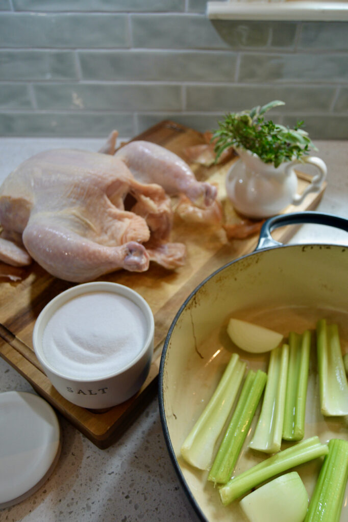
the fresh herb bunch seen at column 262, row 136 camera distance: 61.0 centimeters
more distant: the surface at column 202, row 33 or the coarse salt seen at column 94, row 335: The surface at column 202, row 33
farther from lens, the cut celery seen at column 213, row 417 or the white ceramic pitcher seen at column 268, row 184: The white ceramic pitcher
